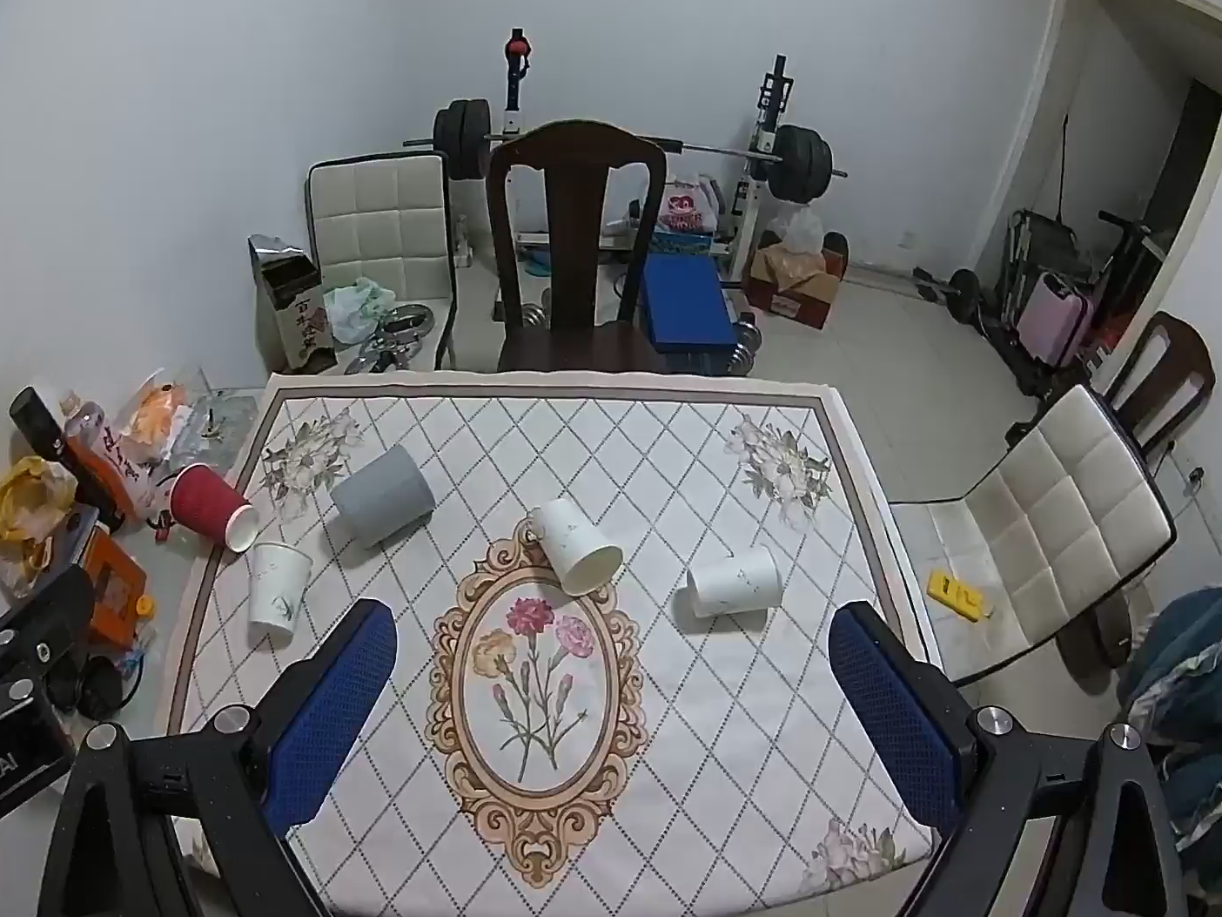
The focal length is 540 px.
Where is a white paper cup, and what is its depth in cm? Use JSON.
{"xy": [583, 559], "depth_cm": 51.7}
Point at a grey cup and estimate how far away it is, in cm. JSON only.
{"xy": [380, 500], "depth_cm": 53.7}
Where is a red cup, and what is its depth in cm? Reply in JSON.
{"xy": [206, 504], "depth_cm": 50.4}
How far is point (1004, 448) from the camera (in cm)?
183.8
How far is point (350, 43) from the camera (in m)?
1.146
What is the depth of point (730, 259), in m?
2.228
